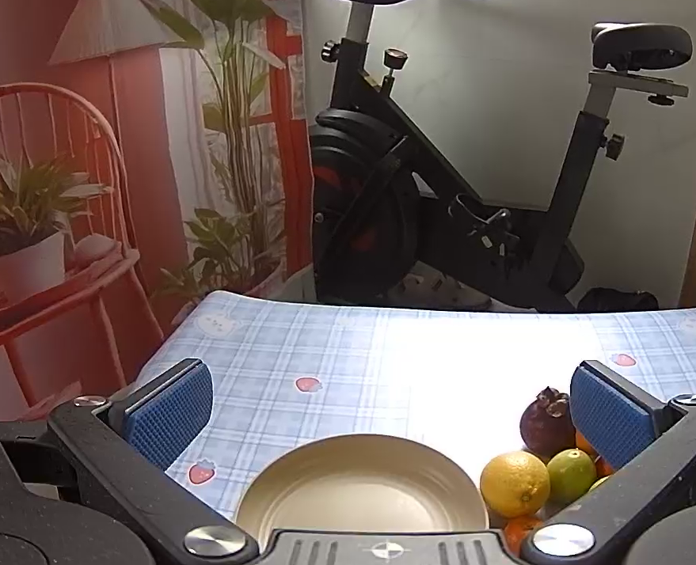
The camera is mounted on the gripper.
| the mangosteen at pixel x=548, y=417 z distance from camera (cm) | 49.0 |
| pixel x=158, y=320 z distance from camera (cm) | 113.8 |
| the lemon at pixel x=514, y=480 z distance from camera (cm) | 43.0 |
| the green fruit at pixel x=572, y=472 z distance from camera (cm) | 44.2 |
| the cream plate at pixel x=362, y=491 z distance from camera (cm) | 49.5 |
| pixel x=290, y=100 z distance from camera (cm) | 128.2 |
